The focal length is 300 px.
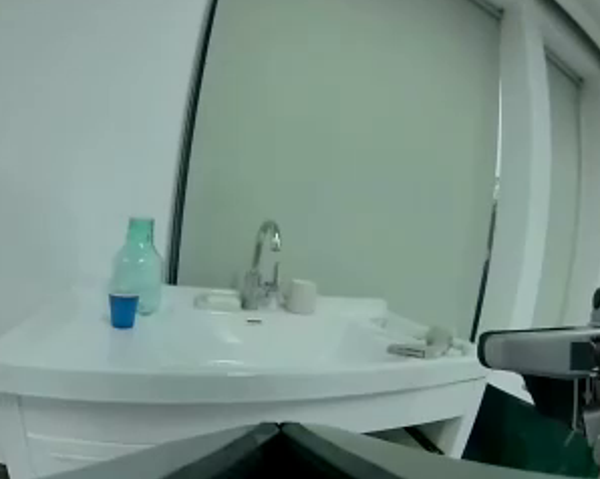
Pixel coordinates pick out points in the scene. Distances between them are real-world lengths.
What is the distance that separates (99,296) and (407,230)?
1182mm

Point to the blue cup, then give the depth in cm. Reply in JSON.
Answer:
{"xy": [125, 308], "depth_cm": 57.4}

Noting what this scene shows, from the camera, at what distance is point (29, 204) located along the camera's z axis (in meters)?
0.703

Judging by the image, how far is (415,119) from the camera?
130.5 centimetres

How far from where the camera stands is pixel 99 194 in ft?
2.535

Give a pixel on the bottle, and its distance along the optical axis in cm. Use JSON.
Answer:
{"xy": [139, 264], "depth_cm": 68.2}

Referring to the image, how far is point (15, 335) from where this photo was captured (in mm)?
373

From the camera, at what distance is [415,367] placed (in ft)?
1.735

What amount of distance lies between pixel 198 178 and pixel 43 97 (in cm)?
56.0

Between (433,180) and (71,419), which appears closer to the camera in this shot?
(71,419)

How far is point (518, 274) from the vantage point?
1386 millimetres

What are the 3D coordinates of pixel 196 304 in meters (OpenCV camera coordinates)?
(-0.287, 0.179, 0.793)

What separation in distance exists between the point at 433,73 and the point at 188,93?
1151 mm

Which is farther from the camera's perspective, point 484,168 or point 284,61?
point 484,168

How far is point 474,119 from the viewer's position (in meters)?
1.445

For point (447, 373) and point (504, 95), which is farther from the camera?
point (504, 95)

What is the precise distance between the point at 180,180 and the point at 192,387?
29.34 inches

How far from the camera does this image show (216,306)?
2.599 feet

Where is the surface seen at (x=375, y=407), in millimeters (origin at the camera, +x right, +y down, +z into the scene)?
(147, 314, 513)
